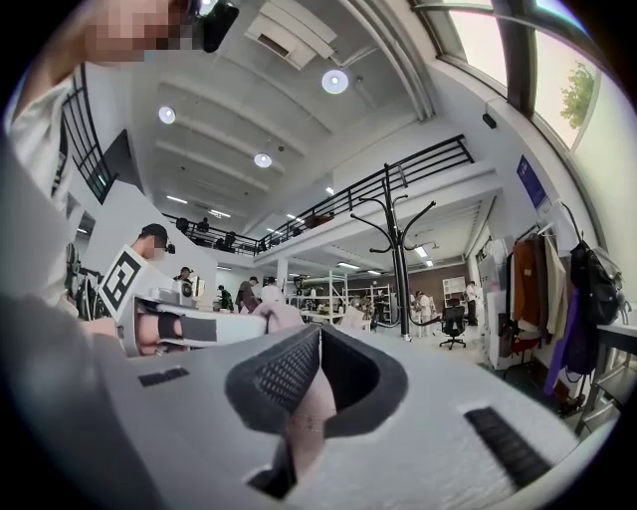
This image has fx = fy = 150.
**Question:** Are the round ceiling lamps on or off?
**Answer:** The round ceiling lamps are on.

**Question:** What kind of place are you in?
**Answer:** You are in a large indoor workspace with a high white ceiling and an upper level with railings.

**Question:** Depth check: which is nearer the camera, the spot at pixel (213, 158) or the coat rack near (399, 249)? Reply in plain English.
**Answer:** Between the spot at pixel (213, 158) and the coat rack near (399, 249), the one closer to the camera is the coat rack near (399, 249).

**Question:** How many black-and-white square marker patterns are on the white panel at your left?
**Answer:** One

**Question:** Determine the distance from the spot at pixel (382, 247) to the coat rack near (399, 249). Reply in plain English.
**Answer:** Going straight from the spot at pixel (382, 247) to the coat rack near (399, 249) covers 3.9 m.

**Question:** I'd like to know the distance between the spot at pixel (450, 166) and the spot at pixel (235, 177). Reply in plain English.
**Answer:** A string stretched from the spot at pixel (450, 166) to the spot at pixel (235, 177) would measure 6.9 m.

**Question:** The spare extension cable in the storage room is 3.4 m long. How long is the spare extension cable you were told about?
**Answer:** 3.4 m

